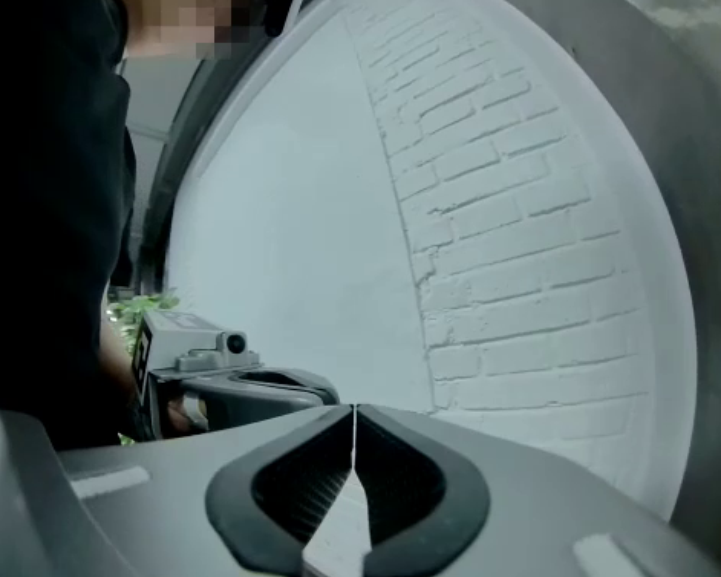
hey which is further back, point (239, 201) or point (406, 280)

point (239, 201)

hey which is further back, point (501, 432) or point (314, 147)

point (314, 147)

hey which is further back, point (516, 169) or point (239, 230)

point (239, 230)

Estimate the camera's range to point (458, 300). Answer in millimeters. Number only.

403

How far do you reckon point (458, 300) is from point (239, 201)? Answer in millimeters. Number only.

1055

